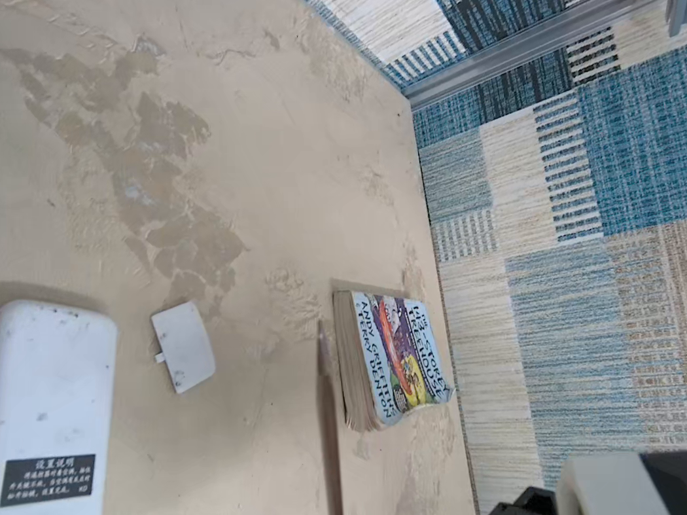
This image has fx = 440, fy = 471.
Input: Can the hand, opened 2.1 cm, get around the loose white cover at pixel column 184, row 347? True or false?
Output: false
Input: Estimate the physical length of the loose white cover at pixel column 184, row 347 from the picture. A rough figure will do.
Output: roughly 5 cm
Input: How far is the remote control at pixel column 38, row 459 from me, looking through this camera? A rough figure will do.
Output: roughly 19 cm
